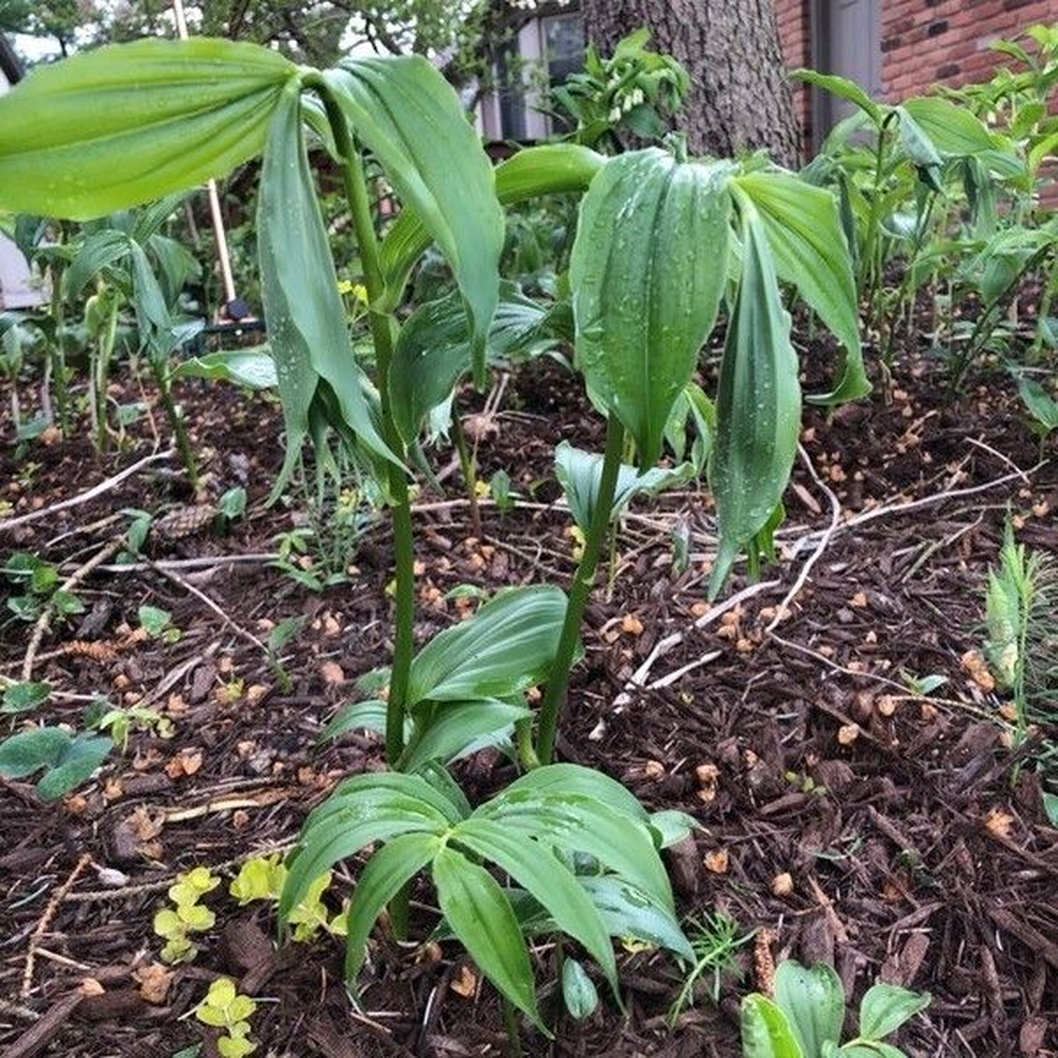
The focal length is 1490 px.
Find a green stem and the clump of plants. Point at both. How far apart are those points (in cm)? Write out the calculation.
Green stem: pixel (390, 429), depth ≈ 77.4 cm
Clump of plants: pixel (824, 1016), depth ≈ 79.3 cm
Gap in the image plane ≈ 38.7 cm
Depth gap = 79.3 - 77.4 = 1.9 cm
Distance = √(gap in the image plane² + depth gap²) = √(38.7² + 1.9²) = 38.7 cm
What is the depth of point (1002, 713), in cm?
103.8
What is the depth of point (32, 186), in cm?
63.1
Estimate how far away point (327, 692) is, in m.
1.117
